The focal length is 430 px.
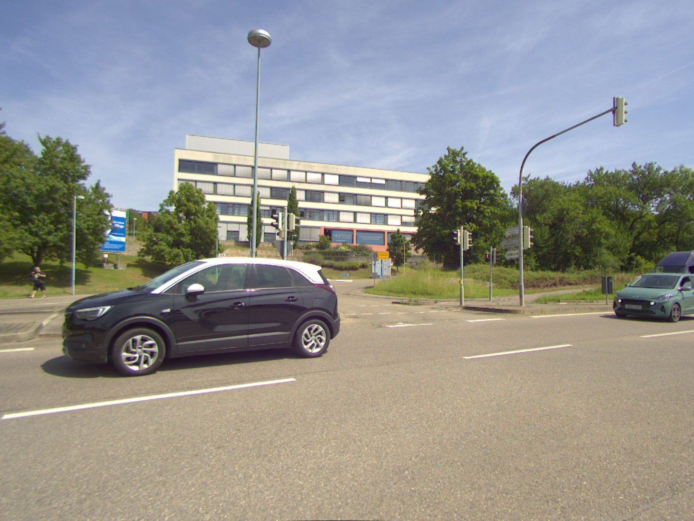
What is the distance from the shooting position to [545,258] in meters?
42.7

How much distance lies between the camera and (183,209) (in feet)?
152

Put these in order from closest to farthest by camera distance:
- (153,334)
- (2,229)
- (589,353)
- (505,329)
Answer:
1. (153,334)
2. (589,353)
3. (505,329)
4. (2,229)

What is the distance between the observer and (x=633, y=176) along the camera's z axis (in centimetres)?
4507

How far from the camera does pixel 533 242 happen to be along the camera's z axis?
42695 mm

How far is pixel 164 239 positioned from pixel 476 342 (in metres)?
40.9

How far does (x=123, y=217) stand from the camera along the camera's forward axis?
4452 cm

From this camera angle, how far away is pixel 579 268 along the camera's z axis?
38659 mm

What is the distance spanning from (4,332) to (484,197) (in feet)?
134

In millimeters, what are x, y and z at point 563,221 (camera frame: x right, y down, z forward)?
(20581, -3556, 41068)

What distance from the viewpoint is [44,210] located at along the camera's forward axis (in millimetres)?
30202

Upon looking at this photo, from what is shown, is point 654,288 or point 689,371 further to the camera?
point 654,288

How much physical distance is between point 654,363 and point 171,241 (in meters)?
47.7

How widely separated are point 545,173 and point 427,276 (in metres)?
19.1

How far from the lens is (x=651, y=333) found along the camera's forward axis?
10.1 meters

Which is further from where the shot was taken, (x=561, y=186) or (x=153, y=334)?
(x=561, y=186)

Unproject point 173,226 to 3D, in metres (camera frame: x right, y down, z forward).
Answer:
(-18.84, -3.55, 46.16)

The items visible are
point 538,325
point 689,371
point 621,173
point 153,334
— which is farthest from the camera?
point 621,173

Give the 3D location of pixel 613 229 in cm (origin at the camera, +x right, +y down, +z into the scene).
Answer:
(2652, -299, 4309)

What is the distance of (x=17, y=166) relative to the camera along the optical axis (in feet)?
95.0

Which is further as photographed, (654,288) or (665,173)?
(665,173)

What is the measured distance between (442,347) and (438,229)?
116 feet

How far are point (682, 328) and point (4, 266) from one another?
4320cm
